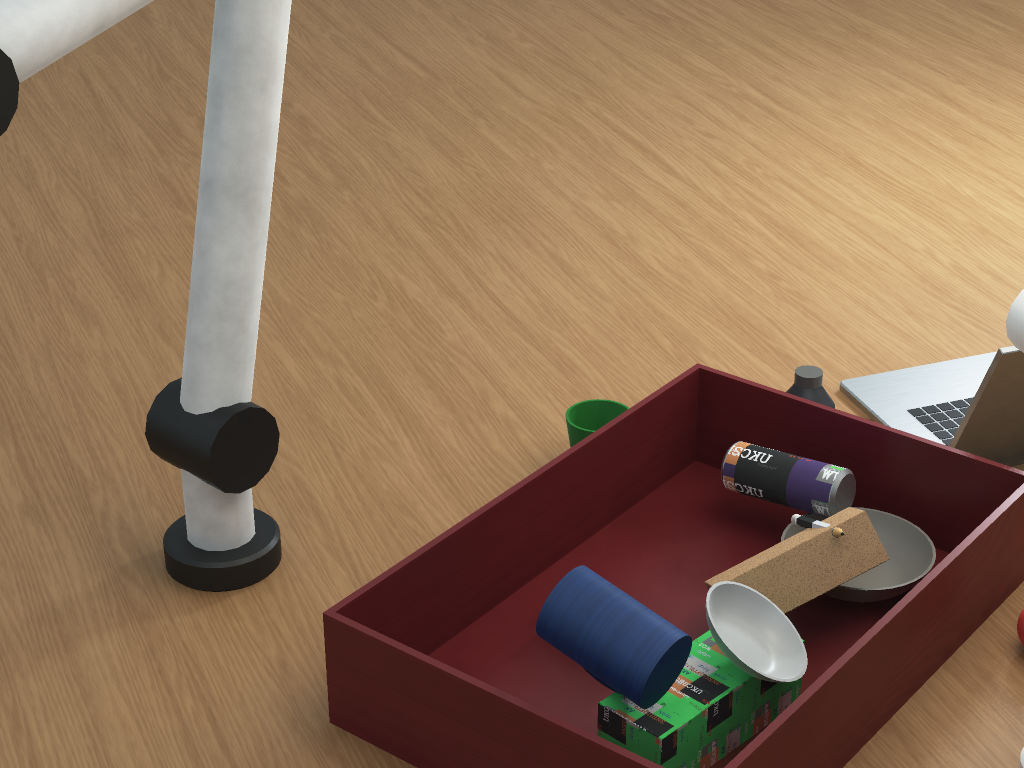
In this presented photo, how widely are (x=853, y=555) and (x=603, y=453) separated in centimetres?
30.2

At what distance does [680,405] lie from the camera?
2087 millimetres

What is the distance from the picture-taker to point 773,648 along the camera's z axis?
1712mm

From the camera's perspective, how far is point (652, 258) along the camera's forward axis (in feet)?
8.677

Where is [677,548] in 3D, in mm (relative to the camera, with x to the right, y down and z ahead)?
(171, 170, 1992)

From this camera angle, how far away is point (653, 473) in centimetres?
208.2

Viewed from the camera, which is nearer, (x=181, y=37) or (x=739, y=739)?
(x=739, y=739)

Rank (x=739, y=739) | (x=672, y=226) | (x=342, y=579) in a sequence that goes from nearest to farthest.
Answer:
(x=739, y=739), (x=342, y=579), (x=672, y=226)

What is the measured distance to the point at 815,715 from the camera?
1.600 meters

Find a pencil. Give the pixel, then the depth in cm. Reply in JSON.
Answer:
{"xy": [814, 524], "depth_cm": 185.0}

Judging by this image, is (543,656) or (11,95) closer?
(11,95)

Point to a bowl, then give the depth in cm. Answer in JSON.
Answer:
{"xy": [754, 633], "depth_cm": 171.5}

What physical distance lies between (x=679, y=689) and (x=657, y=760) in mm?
74

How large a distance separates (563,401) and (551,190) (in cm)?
65.9

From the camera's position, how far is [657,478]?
82.39 inches

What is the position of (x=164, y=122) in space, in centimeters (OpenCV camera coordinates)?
(-56.5, -42.5, 313.2)

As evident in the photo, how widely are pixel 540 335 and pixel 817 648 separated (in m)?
0.725

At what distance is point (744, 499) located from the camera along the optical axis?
2077 mm

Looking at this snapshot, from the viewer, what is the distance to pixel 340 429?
7.302ft
